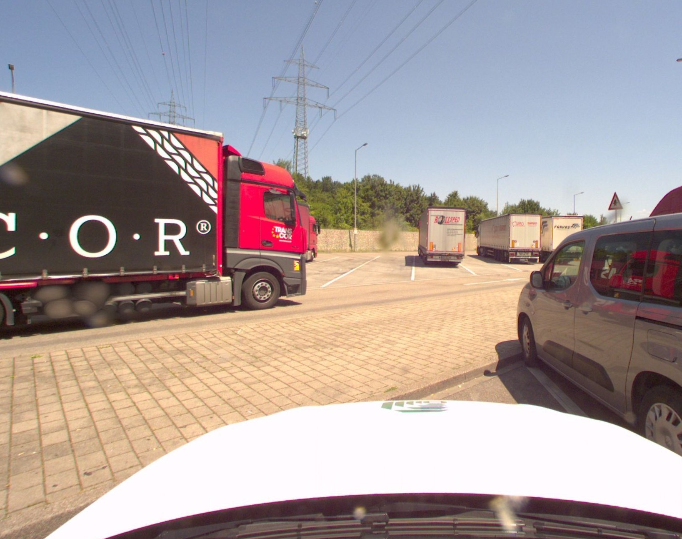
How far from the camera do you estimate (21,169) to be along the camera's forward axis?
7634 millimetres

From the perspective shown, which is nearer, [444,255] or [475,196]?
[444,255]

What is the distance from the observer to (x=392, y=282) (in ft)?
57.8

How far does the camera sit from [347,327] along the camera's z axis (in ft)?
23.5

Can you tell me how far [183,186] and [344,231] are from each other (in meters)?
39.9

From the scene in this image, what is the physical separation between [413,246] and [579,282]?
5214 cm

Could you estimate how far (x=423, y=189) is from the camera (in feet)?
200

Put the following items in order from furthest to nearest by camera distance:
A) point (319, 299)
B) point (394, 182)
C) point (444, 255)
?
point (394, 182) → point (444, 255) → point (319, 299)

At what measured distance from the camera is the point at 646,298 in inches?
95.7

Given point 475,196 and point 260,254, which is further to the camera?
point 475,196

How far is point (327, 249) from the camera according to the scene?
154 feet

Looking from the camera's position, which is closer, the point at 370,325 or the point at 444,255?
the point at 370,325

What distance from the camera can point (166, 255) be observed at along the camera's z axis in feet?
29.4

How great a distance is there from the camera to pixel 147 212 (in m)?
8.73

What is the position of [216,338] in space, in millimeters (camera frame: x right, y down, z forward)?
(-1809, 1015, 6622)

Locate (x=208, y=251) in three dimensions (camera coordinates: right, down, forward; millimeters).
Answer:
(-2820, -403, 9587)

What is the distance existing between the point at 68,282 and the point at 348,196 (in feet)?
151

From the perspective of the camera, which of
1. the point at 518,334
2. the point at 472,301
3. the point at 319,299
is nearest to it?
the point at 518,334

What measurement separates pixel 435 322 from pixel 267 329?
2960mm

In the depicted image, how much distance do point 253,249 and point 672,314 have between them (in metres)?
9.37

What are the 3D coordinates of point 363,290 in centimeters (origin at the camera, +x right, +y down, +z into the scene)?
(88, 72, 1437)

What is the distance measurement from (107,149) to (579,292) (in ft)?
27.9

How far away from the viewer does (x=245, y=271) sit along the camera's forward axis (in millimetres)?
11109
